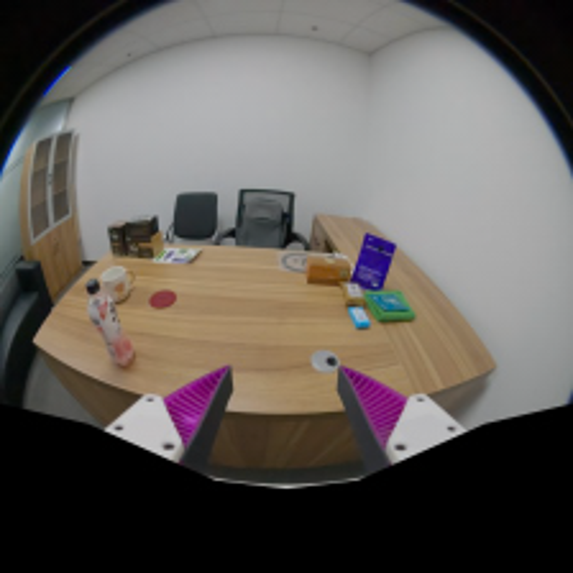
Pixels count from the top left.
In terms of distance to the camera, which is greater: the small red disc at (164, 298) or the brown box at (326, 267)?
the brown box
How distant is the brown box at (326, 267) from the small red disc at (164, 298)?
536mm
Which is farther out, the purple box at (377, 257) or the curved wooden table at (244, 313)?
the purple box
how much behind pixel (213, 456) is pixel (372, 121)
870mm
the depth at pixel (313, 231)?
1717mm
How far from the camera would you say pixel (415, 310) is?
704mm
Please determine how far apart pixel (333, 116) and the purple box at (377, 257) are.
1634mm
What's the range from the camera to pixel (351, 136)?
1649mm
